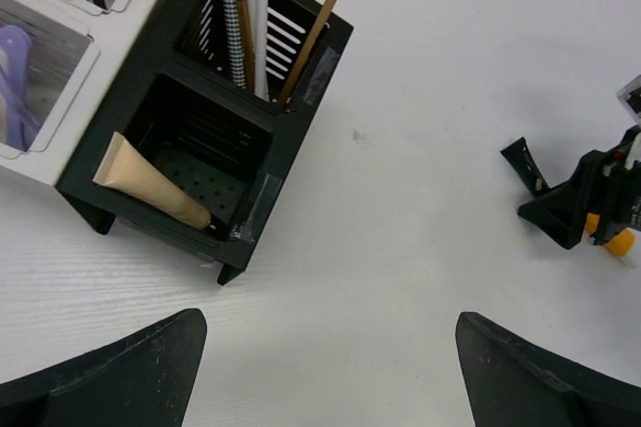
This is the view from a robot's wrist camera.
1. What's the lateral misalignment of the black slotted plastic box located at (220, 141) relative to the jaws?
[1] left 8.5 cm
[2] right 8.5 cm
[1] left 8.5 cm
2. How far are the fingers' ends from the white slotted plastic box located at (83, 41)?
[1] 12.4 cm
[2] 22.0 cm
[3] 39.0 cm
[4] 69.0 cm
[2] 22.0 cm
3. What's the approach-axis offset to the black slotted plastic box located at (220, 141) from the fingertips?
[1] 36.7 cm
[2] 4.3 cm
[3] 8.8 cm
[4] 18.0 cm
[4] 18.0 cm
